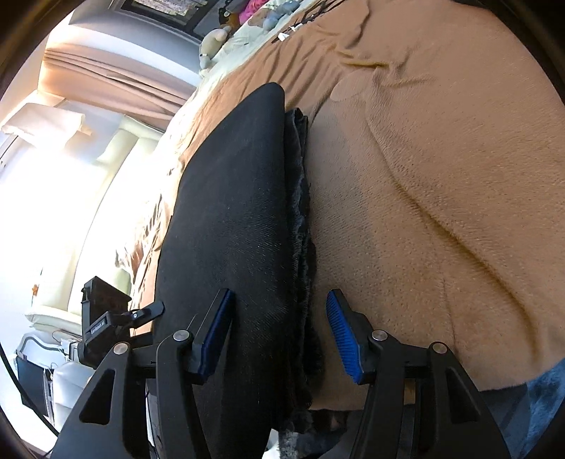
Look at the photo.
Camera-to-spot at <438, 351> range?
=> 5.8 cm
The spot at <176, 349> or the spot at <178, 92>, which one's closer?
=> the spot at <176, 349>
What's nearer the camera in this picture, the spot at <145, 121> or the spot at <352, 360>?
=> the spot at <352, 360>
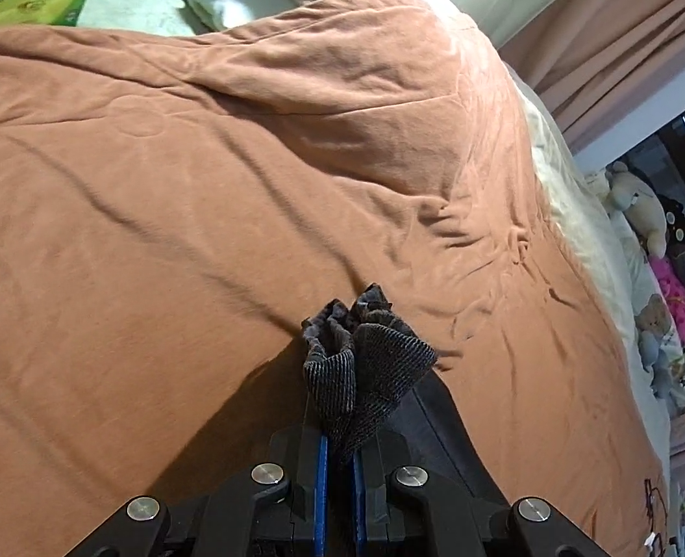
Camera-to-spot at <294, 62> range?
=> 35.0 cm
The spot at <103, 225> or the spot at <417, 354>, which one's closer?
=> the spot at <417, 354>
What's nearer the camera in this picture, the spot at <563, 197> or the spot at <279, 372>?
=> the spot at <279, 372>
